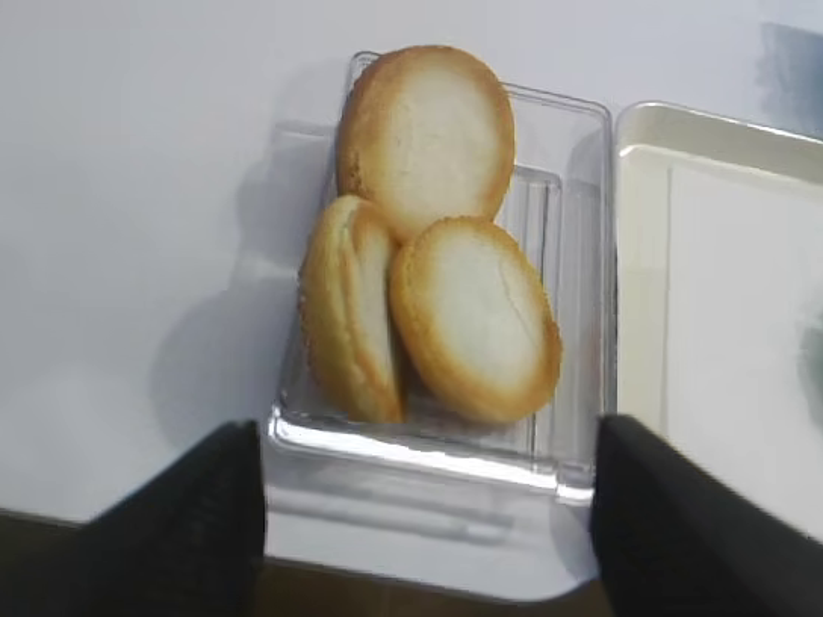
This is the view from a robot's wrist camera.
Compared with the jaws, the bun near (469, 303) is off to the right.
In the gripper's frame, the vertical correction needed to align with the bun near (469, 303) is 1.4 inches down.
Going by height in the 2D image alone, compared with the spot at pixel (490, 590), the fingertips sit higher.
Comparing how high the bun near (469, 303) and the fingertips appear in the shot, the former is higher.
